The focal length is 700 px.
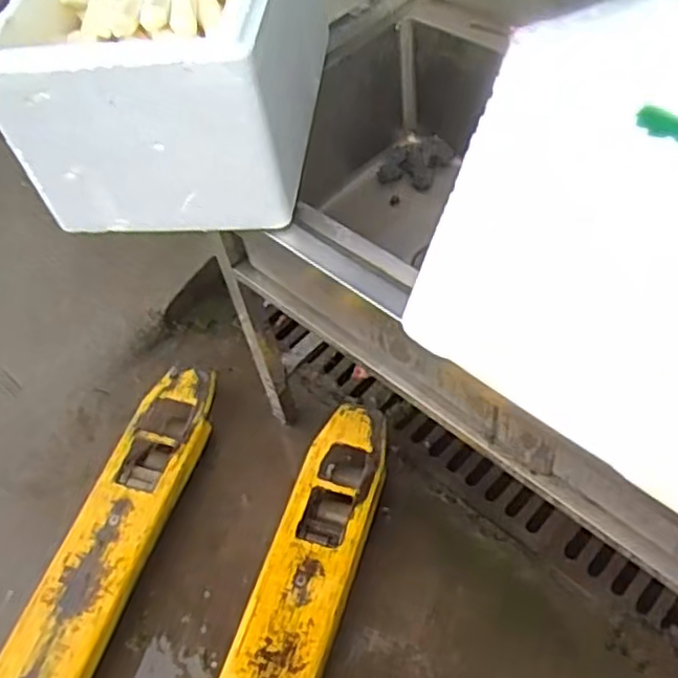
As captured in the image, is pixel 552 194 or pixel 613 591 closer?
pixel 552 194

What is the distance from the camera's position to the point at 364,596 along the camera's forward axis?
1258mm

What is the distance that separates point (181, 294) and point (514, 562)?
952 mm

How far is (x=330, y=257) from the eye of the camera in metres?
0.83

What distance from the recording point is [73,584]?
4.059ft

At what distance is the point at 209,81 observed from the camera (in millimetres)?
675

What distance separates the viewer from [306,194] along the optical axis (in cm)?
119.7

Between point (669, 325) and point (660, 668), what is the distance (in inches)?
39.47

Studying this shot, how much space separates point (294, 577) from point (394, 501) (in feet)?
0.88

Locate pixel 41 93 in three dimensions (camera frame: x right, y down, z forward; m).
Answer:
(-0.304, -0.251, 0.727)

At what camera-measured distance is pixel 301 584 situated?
1.21 m

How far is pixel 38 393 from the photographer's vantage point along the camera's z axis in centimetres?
162.4

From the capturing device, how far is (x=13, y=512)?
1.47 metres

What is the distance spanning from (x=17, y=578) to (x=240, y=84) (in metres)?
1.11

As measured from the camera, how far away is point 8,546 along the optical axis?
1418 mm

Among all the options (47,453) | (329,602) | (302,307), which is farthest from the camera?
(47,453)

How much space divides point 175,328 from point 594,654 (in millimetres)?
1113

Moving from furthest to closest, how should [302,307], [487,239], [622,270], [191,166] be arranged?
[302,307], [191,166], [487,239], [622,270]

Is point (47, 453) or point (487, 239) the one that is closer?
point (487, 239)

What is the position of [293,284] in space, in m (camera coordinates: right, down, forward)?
(-0.069, -0.084, 1.083)

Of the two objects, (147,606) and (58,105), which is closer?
(58,105)

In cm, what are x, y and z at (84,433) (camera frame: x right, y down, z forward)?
(-55.0, 20.4, 155.0)

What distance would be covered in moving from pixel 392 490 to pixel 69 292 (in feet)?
3.01
